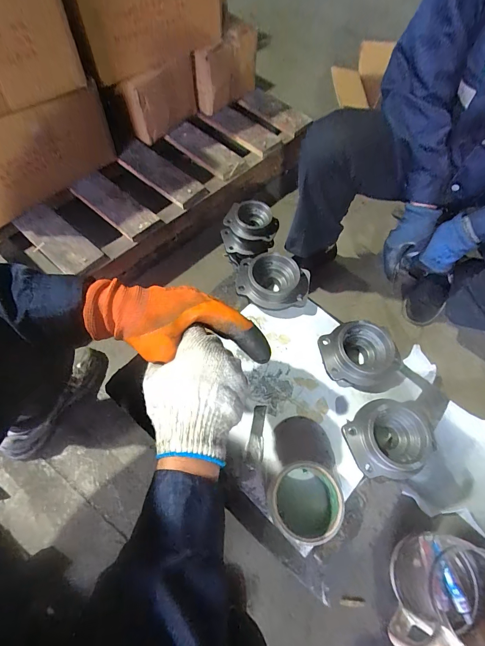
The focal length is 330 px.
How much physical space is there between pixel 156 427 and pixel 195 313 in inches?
4.24

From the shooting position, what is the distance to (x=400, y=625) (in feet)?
1.87

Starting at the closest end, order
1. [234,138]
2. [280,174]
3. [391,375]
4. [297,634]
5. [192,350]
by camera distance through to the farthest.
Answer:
[192,350] → [391,375] → [297,634] → [234,138] → [280,174]

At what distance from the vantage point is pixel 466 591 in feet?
1.94

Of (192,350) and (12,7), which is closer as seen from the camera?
(192,350)

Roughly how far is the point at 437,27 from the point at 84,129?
729 mm

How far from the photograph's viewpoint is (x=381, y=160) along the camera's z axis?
61.5 centimetres

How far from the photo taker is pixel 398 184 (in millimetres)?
650

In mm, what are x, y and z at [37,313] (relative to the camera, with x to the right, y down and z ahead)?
(-181, -9, 293)

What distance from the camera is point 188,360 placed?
11.41 inches

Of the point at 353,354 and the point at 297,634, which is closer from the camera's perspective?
the point at 353,354

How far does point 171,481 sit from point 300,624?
0.57 m

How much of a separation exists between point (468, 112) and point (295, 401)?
0.53 meters

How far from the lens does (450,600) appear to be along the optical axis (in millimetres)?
581

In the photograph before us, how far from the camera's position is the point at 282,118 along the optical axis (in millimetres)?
1021

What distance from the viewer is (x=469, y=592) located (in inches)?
23.25

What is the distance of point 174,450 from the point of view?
260 millimetres

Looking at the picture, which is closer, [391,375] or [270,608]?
[391,375]

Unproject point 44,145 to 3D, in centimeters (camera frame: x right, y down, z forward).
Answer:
(-45.0, -40.4, 75.3)

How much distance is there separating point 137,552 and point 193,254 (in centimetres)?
79.9

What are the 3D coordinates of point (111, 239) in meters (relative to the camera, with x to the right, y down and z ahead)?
(-0.326, -0.208, 0.823)

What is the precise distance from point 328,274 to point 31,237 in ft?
2.54

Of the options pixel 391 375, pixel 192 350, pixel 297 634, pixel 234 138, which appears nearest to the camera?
pixel 192 350
